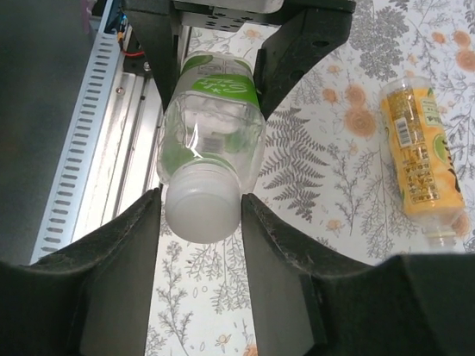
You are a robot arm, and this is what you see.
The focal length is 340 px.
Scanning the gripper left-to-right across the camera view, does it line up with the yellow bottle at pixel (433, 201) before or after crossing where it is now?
after
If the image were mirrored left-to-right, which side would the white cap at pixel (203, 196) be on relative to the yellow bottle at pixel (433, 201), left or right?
right
